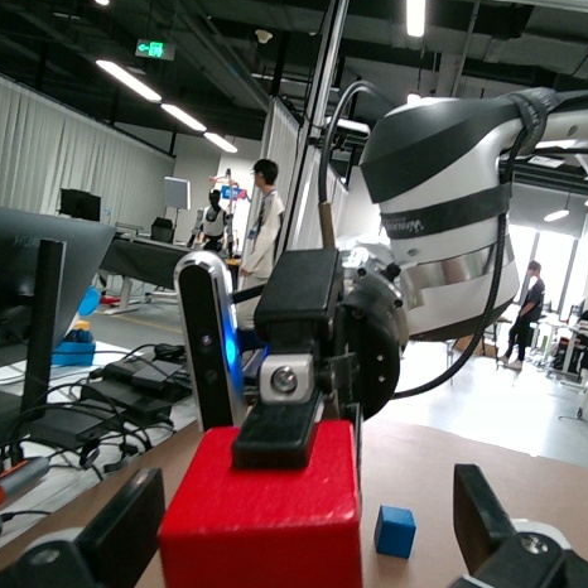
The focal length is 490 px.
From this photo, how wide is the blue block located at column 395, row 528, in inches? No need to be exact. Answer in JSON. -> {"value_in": 2}
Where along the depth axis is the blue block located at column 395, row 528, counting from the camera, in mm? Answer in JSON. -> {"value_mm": 707}
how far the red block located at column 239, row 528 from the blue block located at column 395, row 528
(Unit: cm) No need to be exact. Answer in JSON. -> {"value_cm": 66}
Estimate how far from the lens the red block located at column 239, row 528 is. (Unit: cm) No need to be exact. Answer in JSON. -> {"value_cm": 12}
